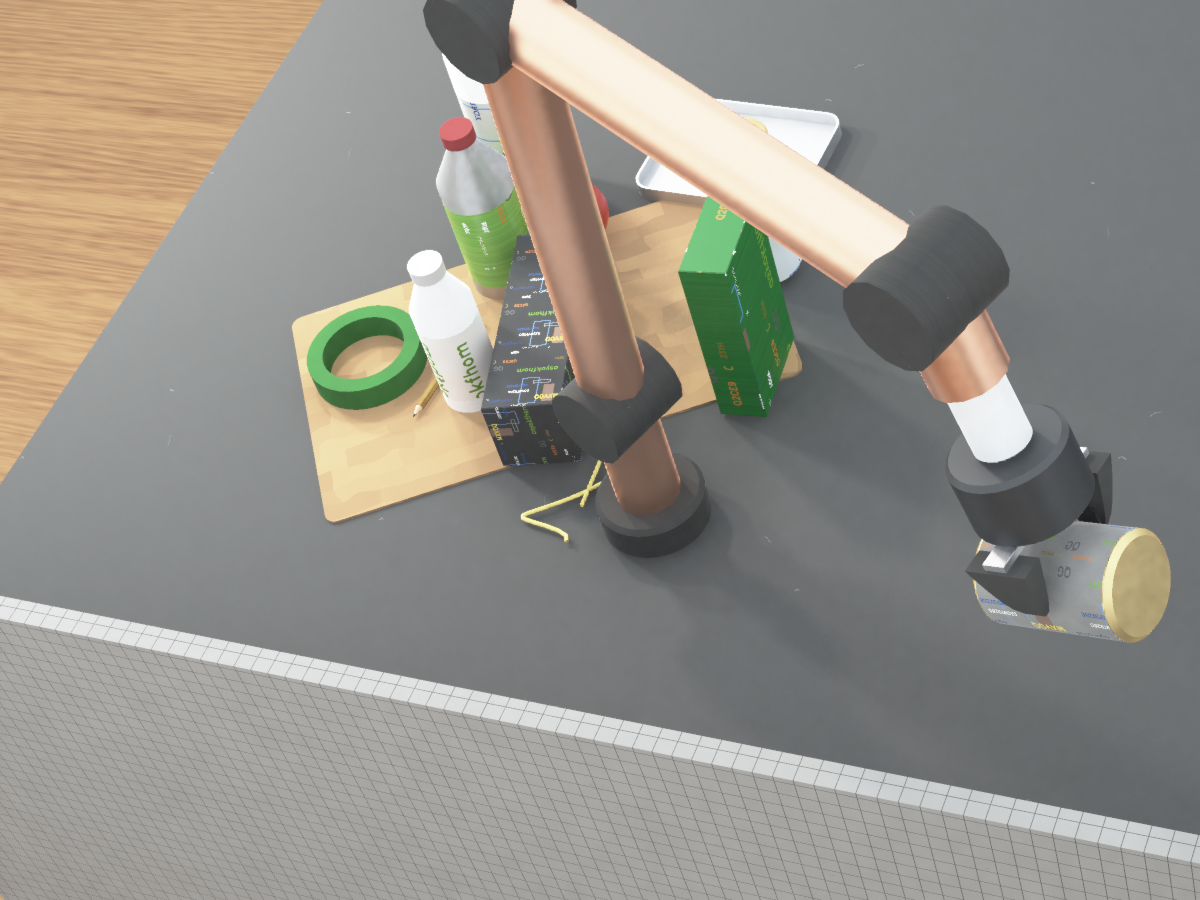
Q: Report the point-to-point distance between the bottle located at (480, 205) and the can located at (1094, 583). I need it in m. No need to be exact. Digits only.
A: 0.8
Q: From where the camera stands, is the can located at (1094, 583) or the box located at (736, 310) closer?
A: can
Q: Pick the nearer of the surface at (621, 129) and the bottle located at (480, 205).
A: surface at (621, 129)
Q: Tell me how far it is between the surface at (720, 370) and the surface at (621, 129). I need it in m. No need to be exact. Digits only.
A: 0.5
